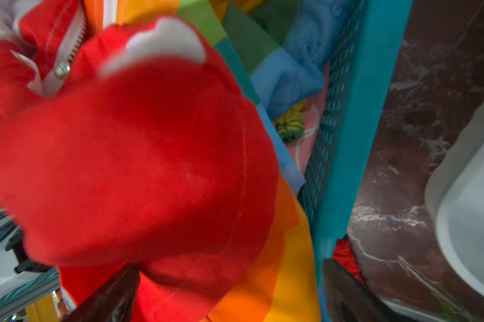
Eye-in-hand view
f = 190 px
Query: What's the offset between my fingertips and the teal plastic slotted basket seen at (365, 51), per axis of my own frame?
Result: Right by 6.8 cm; up by 9.1 cm; forward by 4.8 cm.
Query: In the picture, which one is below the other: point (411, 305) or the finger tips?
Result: Point (411, 305).
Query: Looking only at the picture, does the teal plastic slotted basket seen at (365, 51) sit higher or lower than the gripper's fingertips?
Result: Higher.
